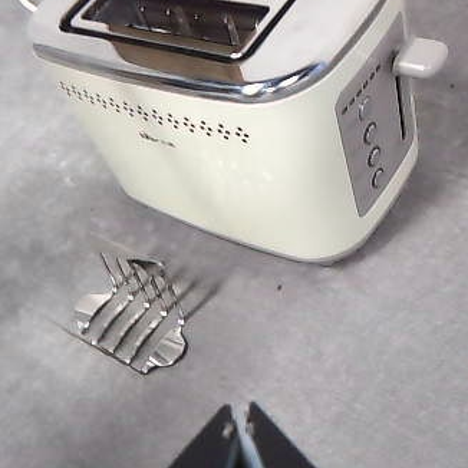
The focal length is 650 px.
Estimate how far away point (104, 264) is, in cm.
55.7
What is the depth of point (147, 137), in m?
0.444
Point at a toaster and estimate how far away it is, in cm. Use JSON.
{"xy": [246, 105], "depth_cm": 35.7}
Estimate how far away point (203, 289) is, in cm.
51.2
